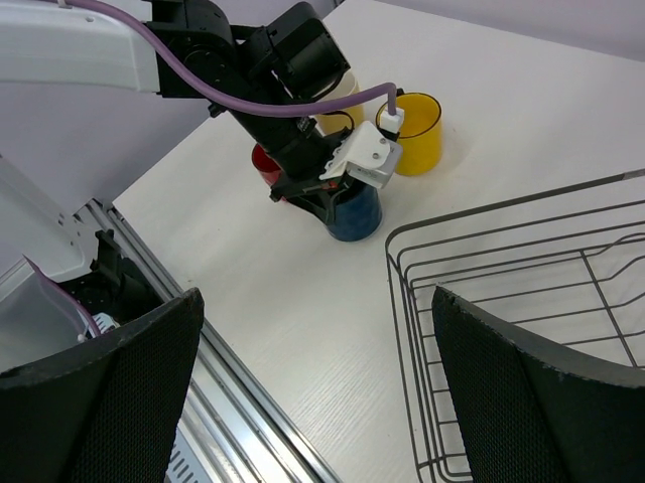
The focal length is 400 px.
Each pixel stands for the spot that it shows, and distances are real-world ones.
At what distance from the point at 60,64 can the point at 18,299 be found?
602 millimetres

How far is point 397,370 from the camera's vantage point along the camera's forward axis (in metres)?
0.452

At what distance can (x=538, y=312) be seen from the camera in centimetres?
43.7

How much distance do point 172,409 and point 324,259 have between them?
17.51 inches

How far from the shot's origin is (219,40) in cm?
30.5

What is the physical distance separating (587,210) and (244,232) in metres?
0.474

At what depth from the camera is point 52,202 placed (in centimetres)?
44.0

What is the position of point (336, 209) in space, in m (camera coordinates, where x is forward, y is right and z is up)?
(0.495, 0.019, 0.041)

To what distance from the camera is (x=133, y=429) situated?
0.094 metres

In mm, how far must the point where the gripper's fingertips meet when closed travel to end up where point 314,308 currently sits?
381

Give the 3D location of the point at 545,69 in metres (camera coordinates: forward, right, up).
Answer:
(0.615, 0.355, 0.273)

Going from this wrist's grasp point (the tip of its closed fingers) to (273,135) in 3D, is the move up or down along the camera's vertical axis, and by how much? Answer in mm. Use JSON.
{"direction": "up", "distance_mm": 125}

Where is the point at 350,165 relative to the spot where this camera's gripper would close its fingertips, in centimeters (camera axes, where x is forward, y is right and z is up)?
(22.8, 3.0, 9.5)

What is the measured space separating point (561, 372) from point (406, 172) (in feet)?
1.755

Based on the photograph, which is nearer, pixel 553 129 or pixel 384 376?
pixel 384 376

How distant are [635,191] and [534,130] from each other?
154 mm

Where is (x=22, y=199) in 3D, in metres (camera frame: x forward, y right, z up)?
(0.393, -0.301, 0.043)

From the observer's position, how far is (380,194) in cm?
58.6

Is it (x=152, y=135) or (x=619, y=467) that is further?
(x=152, y=135)

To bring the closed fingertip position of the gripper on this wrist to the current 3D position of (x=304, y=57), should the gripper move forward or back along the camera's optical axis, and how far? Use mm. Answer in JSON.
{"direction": "forward", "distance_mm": 191}

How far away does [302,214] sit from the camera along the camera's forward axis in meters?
0.612

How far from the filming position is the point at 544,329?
0.426 m

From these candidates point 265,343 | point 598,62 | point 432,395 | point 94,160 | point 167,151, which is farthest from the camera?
point 167,151

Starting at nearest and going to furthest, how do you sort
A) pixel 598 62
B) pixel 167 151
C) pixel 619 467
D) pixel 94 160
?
pixel 619 467 → pixel 598 62 → pixel 94 160 → pixel 167 151

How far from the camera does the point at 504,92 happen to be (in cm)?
61.7

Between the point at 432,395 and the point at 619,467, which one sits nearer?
the point at 619,467

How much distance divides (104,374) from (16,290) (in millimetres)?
835
